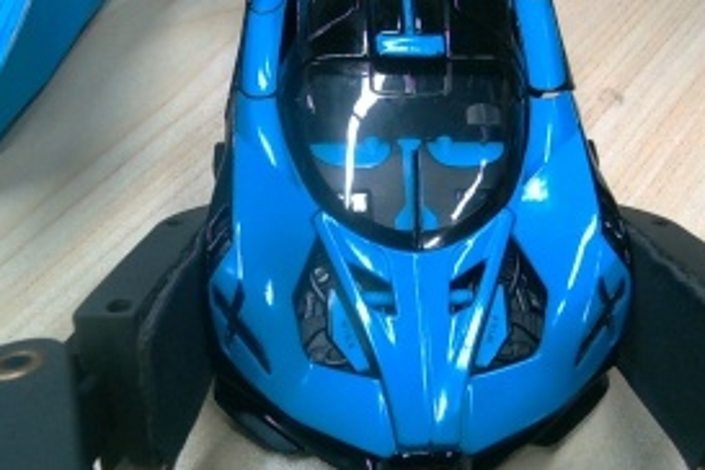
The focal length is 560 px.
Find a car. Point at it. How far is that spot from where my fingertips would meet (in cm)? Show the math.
Where the fingertips would meet: pixel (404, 244), depth: about 11.4 cm
Car: pixel (419, 246), depth: about 8.9 cm
Forward = object depth - fingertip depth = 8.9 - 11.4 = -2.5 cm
Right of the fingertips: about 0.0 cm
Down from the fingertips: about -0.1 cm
Straight-line distance = sqrt(forward^2 + right^2 + down^2) = sqrt((-2.5)^2 + 0.0^2 + (-0.1)^2) = 2.5 cm
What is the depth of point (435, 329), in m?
0.084
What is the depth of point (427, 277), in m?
0.087
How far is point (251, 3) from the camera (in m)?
0.115
